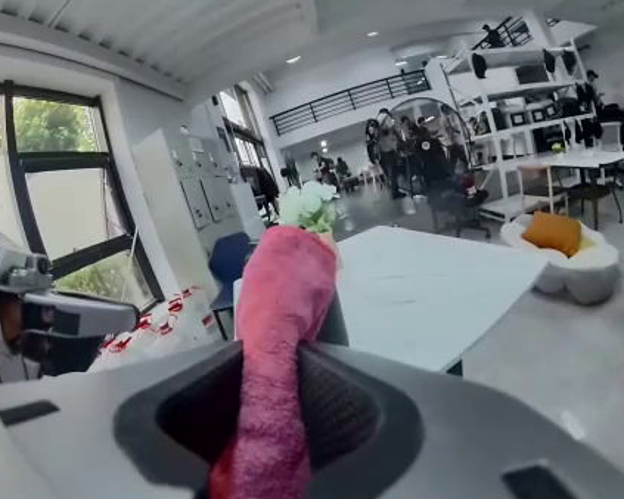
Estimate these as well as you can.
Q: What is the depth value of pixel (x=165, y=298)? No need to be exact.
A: 192cm or so.
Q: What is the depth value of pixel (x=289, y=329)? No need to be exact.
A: 10cm or so.
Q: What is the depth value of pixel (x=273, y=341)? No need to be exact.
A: 10cm or so.
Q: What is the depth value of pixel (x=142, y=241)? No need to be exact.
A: 174cm or so.
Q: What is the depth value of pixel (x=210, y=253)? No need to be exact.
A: 178cm or so.
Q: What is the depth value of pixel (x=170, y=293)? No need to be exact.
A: 188cm or so.
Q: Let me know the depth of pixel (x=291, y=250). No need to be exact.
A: The camera is 12cm from pixel (x=291, y=250).
